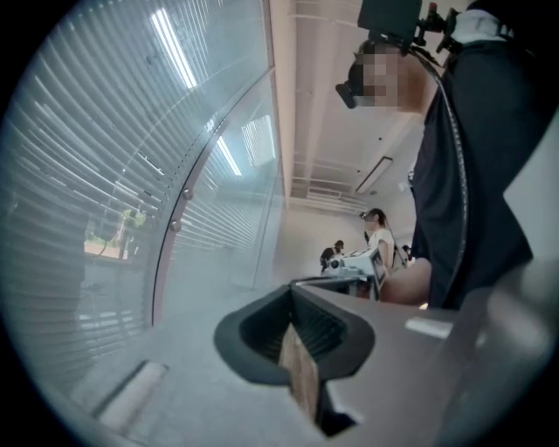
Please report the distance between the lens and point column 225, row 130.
18.8 in
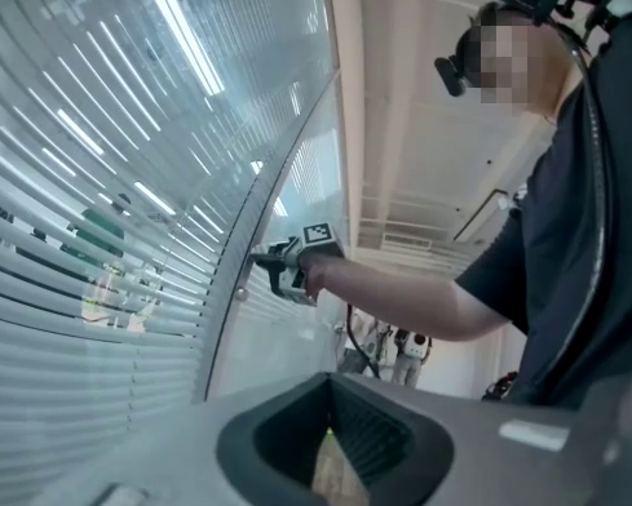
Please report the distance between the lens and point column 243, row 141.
16.1 in
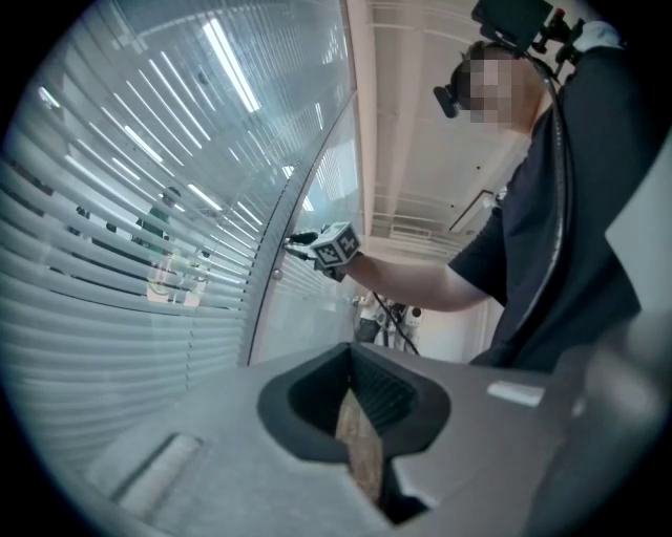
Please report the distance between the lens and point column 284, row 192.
16.8 in
